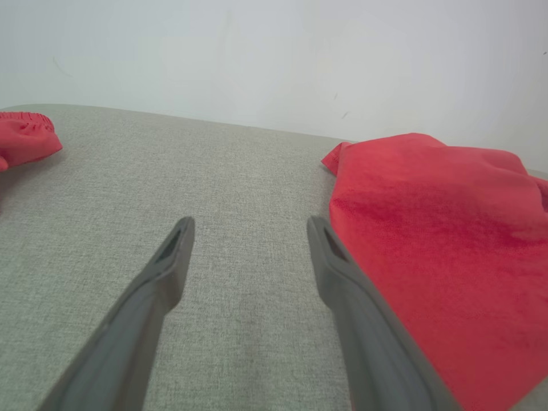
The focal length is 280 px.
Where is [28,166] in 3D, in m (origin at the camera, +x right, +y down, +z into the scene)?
(-0.234, -0.038, 0.239)

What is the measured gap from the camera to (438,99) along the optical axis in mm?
635

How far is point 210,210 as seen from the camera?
0.24 metres

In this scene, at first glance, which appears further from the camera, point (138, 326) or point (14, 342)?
point (14, 342)

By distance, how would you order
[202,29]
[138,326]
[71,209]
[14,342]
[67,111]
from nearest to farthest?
1. [138,326]
2. [14,342]
3. [71,209]
4. [67,111]
5. [202,29]

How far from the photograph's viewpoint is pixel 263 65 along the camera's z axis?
555 millimetres

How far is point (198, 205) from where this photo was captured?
9.39 inches

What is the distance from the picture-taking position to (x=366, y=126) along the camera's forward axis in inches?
25.62

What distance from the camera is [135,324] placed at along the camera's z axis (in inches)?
2.47

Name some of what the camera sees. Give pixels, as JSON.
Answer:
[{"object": "gathered elastic waistband", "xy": [4, 116]}]

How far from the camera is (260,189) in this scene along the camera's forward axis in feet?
0.91

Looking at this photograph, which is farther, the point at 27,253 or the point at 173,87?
the point at 173,87

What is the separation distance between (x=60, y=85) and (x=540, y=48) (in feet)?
3.25

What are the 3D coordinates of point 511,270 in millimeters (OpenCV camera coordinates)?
(199, 55, 239)

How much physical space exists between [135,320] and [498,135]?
0.88m

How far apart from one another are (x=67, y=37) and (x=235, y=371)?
2.098ft

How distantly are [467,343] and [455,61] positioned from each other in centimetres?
61.1

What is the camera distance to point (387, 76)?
1.958 ft
